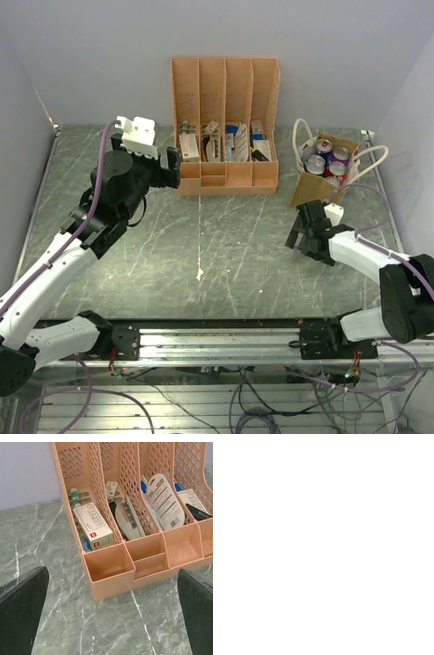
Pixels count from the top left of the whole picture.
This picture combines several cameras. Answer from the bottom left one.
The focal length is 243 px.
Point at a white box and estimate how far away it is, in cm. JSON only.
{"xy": [92, 521], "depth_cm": 55.4}
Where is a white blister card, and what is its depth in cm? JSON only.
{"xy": [165, 501], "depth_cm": 57.0}
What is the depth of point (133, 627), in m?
0.463
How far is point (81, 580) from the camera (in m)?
0.517
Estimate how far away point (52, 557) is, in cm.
54.9
